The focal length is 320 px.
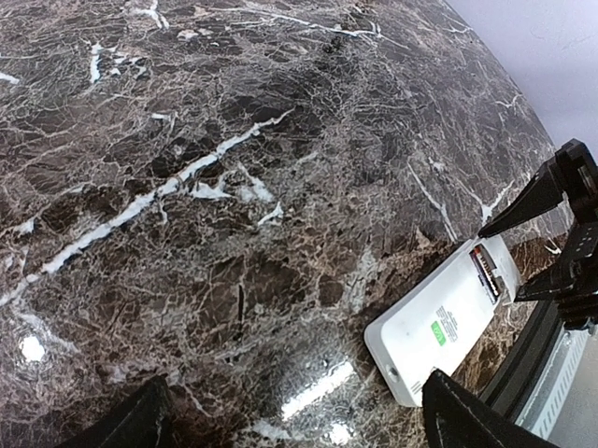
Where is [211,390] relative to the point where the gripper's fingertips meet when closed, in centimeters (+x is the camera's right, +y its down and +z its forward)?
(-3.8, 2.0, 3.5)

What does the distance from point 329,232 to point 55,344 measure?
6.01 inches

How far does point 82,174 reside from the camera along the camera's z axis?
0.138m

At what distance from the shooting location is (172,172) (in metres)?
0.158

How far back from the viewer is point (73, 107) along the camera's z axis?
146 millimetres

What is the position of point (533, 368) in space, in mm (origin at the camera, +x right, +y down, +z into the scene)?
(224, 132, 217)

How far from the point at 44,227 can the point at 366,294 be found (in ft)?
0.570

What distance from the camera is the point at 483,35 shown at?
0.541 meters

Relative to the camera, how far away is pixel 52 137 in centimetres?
13.6

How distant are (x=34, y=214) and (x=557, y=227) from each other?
1.739 ft

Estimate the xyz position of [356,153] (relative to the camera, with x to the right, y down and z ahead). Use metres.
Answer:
(0.045, -0.049, 0.214)

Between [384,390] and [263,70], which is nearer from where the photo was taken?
[384,390]

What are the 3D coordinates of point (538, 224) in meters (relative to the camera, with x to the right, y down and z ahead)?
(0.295, -0.001, 0.303)

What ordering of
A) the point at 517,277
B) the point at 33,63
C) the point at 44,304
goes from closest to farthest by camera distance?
the point at 44,304 → the point at 33,63 → the point at 517,277

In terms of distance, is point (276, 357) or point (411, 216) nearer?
point (276, 357)

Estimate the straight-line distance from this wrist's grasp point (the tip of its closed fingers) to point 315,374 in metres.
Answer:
0.060

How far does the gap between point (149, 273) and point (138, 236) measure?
1.9 cm

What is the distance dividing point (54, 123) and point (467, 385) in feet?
1.012

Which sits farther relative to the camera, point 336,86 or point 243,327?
point 336,86

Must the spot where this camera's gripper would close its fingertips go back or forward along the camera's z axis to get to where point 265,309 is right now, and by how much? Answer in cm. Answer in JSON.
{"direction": "forward", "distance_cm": 5.9}

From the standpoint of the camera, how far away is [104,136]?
149 millimetres

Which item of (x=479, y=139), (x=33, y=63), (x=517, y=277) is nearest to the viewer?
(x=33, y=63)

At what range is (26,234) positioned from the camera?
11.6cm

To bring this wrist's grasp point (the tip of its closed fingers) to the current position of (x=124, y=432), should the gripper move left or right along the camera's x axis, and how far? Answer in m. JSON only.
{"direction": "left", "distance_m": 0.044}

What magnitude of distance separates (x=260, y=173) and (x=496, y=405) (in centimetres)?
24.5

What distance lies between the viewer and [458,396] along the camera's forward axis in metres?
0.071

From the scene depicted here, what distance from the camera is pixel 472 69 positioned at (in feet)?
1.279
